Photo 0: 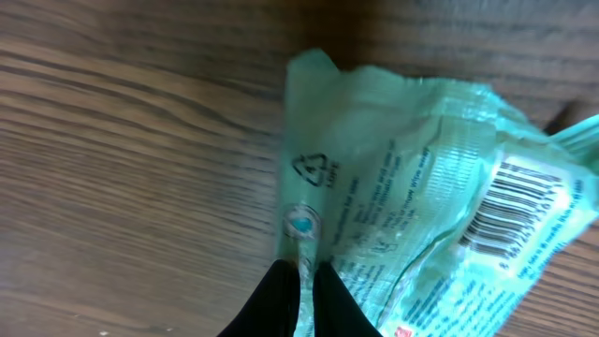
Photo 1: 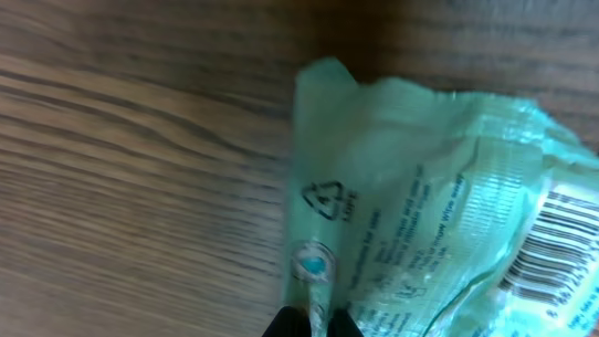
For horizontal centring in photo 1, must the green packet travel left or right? Left.
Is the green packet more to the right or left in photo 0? Right.
